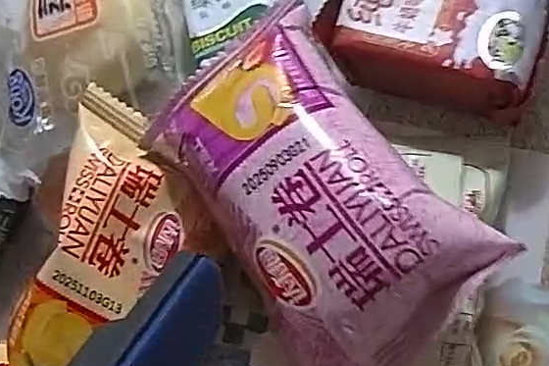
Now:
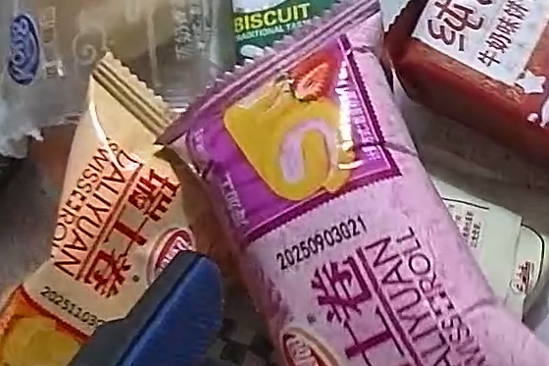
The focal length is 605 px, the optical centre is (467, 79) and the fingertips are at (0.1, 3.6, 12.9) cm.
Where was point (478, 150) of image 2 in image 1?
[416, 115]
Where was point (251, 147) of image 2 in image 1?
[213, 114]
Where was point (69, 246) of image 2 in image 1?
[73, 232]
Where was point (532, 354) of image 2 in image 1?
[471, 227]
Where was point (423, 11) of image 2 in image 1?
[342, 3]
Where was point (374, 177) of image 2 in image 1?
[311, 109]
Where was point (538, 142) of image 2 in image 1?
[457, 84]
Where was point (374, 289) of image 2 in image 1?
[323, 190]
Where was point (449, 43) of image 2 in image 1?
[367, 22]
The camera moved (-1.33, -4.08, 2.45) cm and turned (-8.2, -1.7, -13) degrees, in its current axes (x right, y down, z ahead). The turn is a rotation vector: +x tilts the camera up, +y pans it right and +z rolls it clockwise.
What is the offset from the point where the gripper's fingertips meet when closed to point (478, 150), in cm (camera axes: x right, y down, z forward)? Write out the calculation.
Same point in image 1: (416, 115)
Lens distortion: small
With the camera's turn undone = (416, 115) rotated by (8.2, 1.7, 13) degrees = (437, 19)
Disparity in y = 19 - 150 = -131 px
Pixels from centre = 19 - 79 = -60 px
Depth = (focal length · move down - pixels from centre · move ahead) / disparity = (605 · (-4.08) - (-60) · 2.45) / (-131) = (-2468.4 - (-147)) / (-131) = -2321.4 / (-131) = 17.7 cm
Right of the camera = (x - centre x) · depth / focal length = (478 - 467) · 17.7 / 605 = 0.3 cm
Down from the camera = (y - centre y) · depth / focal length = (150 - 79) · 17.7 / 605 = 2.1 cm
Offset = (right, down, depth) - fingertips = (0.3, 2.1, 17.7) - (0.1, 3.6, 12.9) = (0.2, -1.5, 4.8) cm
Is that point where the fingertips would close? no
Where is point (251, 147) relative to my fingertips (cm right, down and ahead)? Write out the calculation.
Same point in image 1: (213, 114)
Lens distortion: noticeable, but triangulation still works here
With the camera's turn undone = (213, 114) rotated by (8.2, 1.7, 13) degrees = (240, -28)
Disparity in y = -28 - 147 = -175 px
Pixels from centre = -28 - 79 = -107 px
Depth = (focal length · move down - pixels from centre · move ahead) / disparity = (605 · (-4.08) - (-107) · 2.45) / (-175) = (-2468.4 - (-262.15)) / (-175) = -2206.25 / (-175) = 12.6 cm
Right of the camera ≈ -4.7 cm
Down from the camera ≈ 1.5 cm
Offset = (right, down, depth) - fingertips = (-4.7, 1.5, 12.6) - (0.1, 3.6, 12.9) = (-4.8, -2.1, -0.3) cm
Is that point where the fingertips would close? no
